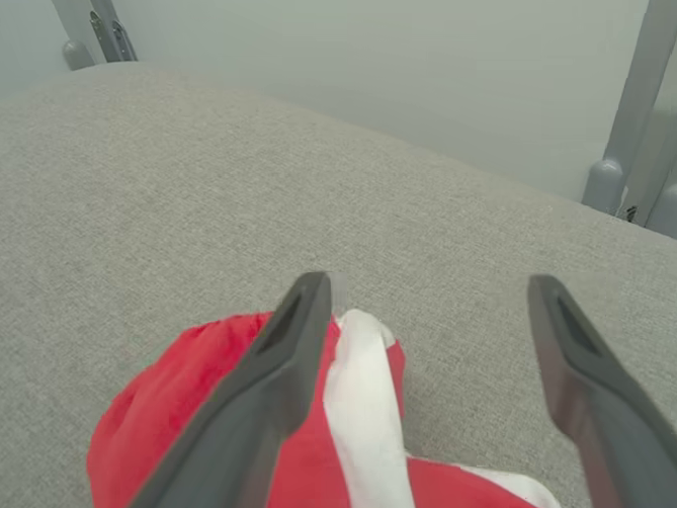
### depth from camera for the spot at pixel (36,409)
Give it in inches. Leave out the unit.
10

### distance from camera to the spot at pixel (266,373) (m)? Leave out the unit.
0.08

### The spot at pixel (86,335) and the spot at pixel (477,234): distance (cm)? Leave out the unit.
24

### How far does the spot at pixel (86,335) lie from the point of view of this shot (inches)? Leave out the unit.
12

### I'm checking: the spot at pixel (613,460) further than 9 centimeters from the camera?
No

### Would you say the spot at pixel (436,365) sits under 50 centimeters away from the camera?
Yes

